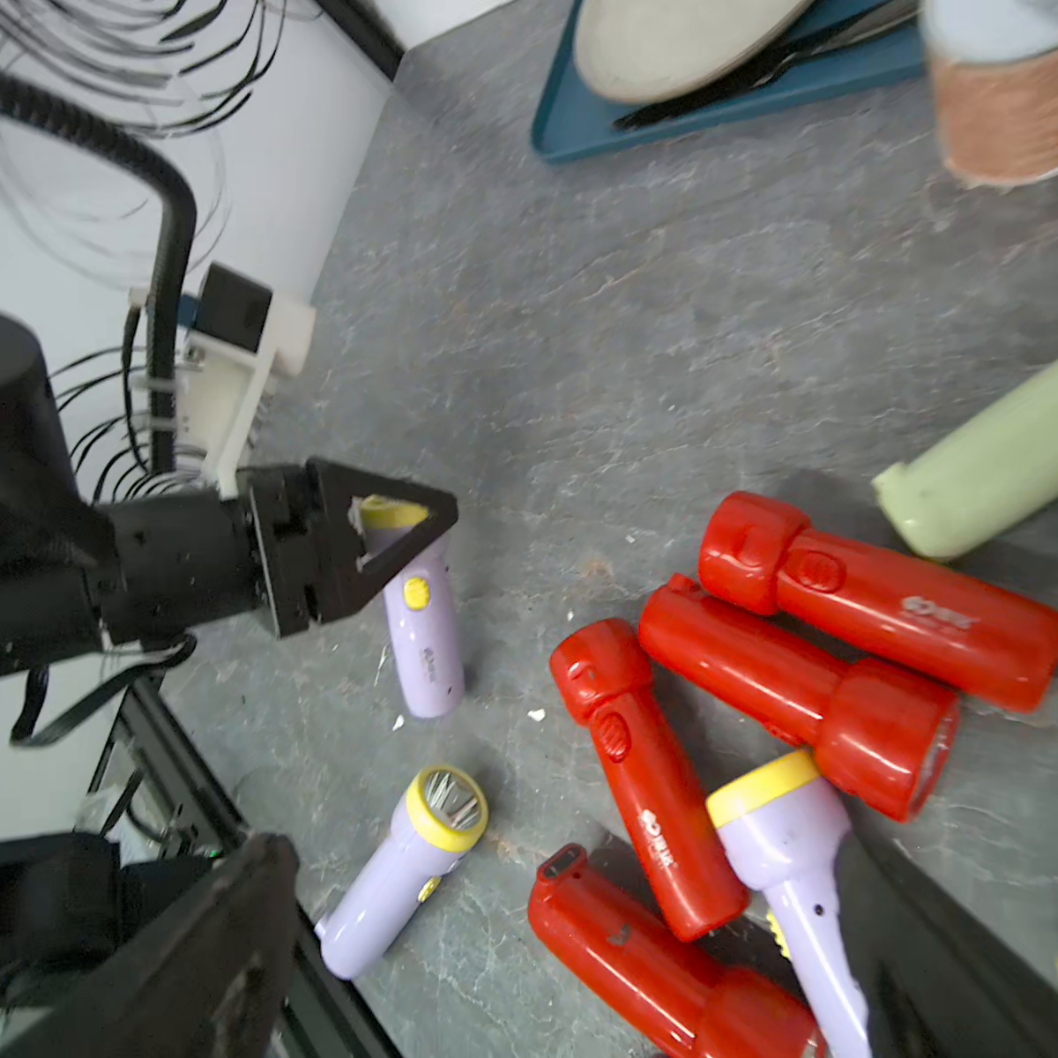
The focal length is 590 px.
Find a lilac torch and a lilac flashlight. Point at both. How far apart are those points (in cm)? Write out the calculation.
Lilac torch: at (418, 592), depth ≈ 31.7 cm
Lilac flashlight: at (441, 809), depth ≈ 30.9 cm
Difference in the image plane ≈ 10.6 cm
Depth difference = 31.7 - 30.9 = 0.8 cm
Total distance = √(difference in the image plane² + depth difference²) = √(10.6² + 0.8²) = 10.6 cm
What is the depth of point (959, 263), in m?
0.257
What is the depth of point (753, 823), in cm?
20.9
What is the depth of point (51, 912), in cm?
35.1
